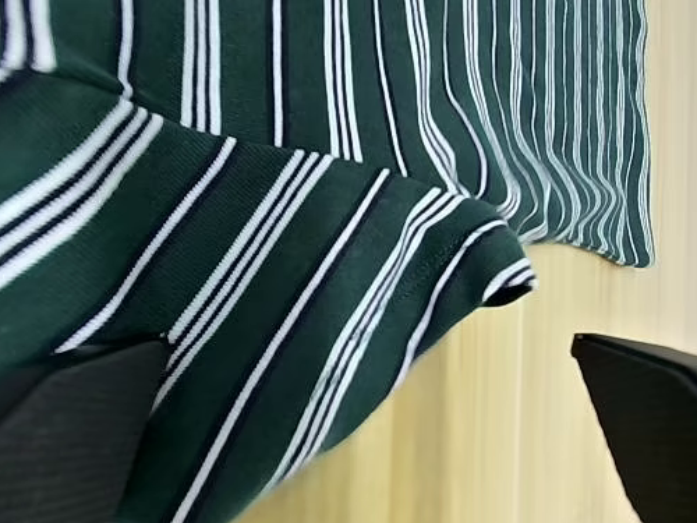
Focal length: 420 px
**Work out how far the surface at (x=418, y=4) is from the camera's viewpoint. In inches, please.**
6.2 in

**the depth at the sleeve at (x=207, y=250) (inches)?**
3.9 in

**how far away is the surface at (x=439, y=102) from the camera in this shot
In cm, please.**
16.0 cm

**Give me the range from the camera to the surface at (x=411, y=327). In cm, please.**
13.2 cm

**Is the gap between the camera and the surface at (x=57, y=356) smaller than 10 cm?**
yes

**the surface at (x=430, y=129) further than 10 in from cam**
no

